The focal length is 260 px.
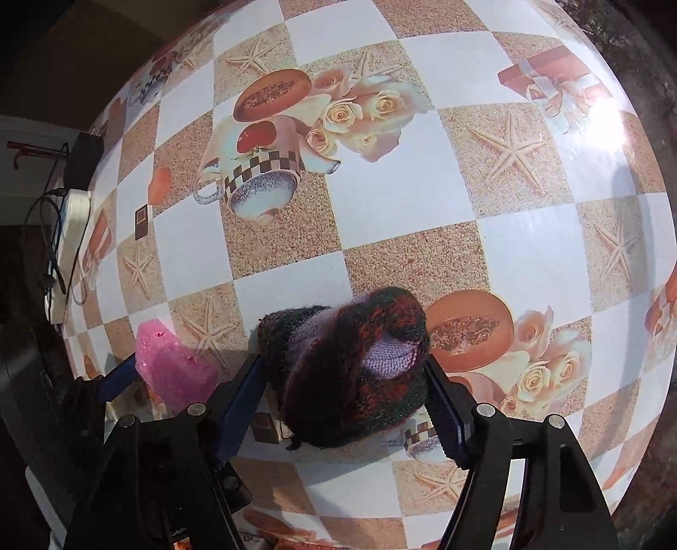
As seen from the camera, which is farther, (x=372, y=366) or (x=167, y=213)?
(x=167, y=213)

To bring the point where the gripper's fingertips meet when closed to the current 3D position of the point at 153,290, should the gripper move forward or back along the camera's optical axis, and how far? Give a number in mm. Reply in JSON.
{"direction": "forward", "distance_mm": 31}

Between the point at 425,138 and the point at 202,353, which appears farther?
the point at 202,353

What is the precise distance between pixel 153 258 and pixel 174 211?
41 mm

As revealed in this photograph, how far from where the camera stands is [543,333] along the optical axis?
0.105m

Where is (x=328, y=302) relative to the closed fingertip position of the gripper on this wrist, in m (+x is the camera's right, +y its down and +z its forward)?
(-0.008, -0.030, 0.000)

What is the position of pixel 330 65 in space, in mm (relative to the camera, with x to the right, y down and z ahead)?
(-6, -134, 114)

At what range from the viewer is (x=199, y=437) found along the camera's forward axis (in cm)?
6.0

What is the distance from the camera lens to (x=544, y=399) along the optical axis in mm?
106

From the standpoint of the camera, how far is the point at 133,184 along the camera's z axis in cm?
16.0

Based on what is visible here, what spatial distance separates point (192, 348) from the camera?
15.6 cm

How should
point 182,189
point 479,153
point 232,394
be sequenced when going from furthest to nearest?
point 182,189 > point 479,153 > point 232,394

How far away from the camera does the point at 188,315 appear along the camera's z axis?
0.153 m

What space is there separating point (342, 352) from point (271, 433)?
10.7 centimetres

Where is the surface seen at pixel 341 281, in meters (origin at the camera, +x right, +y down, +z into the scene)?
(0.000, -0.003, 0.127)

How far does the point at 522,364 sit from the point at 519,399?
0.071 ft

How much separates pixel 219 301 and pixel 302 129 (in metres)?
0.110

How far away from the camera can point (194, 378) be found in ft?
0.449

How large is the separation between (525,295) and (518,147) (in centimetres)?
7.7

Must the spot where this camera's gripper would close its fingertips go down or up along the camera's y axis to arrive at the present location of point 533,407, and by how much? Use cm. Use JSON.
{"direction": "down", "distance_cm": 3.2}

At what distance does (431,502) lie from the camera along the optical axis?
127 mm

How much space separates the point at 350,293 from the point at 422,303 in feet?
0.114

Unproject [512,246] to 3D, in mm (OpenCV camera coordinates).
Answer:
(83, -20, 105)

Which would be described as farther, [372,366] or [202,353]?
[202,353]

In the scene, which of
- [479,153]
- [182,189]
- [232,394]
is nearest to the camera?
[232,394]

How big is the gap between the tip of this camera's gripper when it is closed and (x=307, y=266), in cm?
5.1

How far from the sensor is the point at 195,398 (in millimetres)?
136
